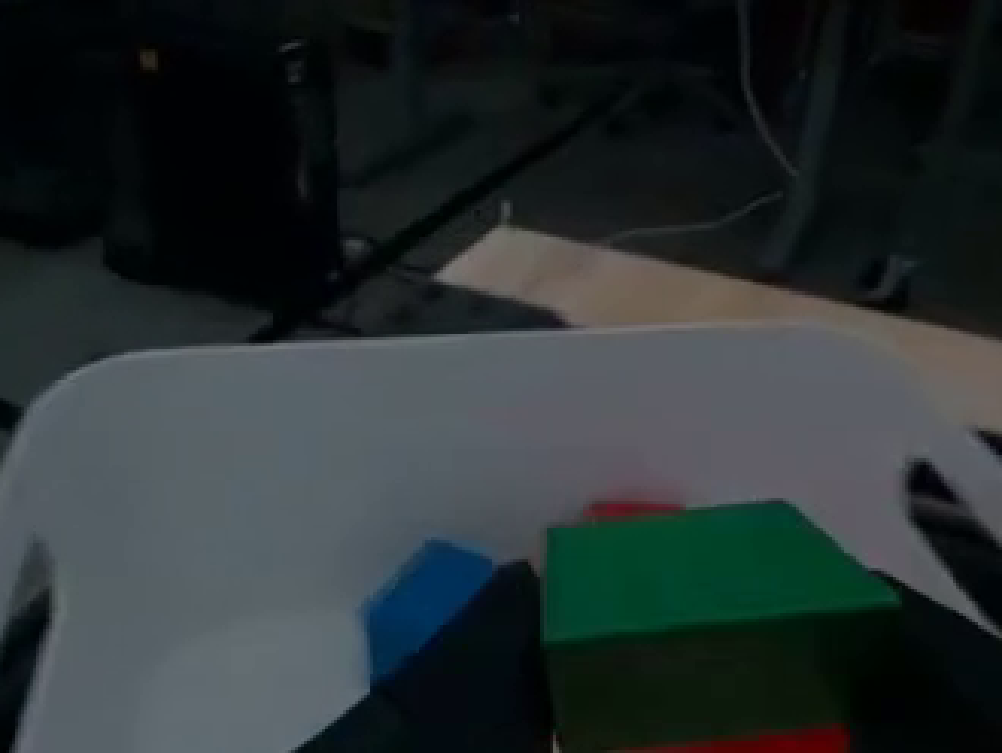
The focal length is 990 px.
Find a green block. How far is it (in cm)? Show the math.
Position in the image: (712, 620)
Edges: (542, 642), (898, 605)
Apparent size = √((898 − 542)² + (642 − 605)²) = 358 px
Actual size ≈ 3.3 cm
Depth = focal length × actual size / apparent size = 990 × 3.3 / 358 = 9.1 cm
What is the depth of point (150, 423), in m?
0.207
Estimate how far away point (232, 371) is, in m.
0.213
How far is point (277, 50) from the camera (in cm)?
182.3
